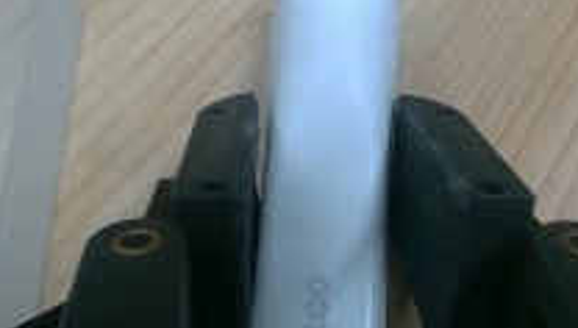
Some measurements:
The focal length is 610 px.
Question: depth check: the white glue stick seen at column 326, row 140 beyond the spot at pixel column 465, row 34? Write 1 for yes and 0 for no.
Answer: 0

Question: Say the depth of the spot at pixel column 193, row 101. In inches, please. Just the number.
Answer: 4.9

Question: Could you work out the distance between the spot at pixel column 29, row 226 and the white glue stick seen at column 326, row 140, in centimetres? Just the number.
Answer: 6.4

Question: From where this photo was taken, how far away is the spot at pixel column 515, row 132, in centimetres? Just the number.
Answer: 11.7

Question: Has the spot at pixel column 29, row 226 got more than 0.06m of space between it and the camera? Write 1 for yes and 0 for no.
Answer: 1

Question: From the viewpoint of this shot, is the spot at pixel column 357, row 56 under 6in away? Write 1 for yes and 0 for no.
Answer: 1

